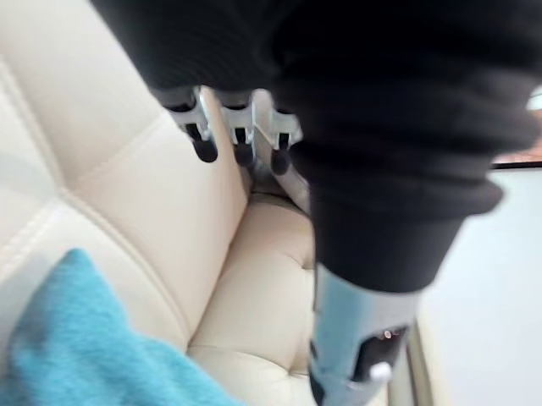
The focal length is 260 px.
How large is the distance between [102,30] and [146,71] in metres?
0.176

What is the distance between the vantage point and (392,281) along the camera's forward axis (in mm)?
64

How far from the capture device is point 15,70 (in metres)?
0.138

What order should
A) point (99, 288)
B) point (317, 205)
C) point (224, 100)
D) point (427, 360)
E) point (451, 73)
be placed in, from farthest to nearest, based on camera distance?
point (427, 360), point (99, 288), point (224, 100), point (317, 205), point (451, 73)

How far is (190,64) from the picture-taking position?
0.228ft

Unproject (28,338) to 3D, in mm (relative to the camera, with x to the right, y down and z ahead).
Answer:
(-133, 68, 134)

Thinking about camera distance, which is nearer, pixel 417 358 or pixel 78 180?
pixel 78 180

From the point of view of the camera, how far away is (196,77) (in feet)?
0.245

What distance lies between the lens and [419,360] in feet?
1.466

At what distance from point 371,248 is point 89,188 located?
207 millimetres

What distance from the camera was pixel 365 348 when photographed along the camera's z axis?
75mm

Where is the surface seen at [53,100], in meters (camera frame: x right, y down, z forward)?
(-0.142, -0.070, 0.160)

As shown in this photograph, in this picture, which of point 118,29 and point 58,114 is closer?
point 118,29

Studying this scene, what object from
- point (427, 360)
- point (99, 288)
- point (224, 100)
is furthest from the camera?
point (427, 360)

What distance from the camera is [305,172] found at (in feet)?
0.199

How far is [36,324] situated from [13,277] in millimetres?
29

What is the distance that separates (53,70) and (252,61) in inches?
6.87

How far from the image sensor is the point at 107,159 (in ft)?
0.665

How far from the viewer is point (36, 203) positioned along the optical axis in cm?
15.2

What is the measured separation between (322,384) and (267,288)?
37.8cm

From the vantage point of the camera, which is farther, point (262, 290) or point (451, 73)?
point (262, 290)

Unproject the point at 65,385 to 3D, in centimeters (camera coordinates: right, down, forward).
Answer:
(-10.2, 8.4, 12.1)

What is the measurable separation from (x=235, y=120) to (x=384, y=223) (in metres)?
0.124
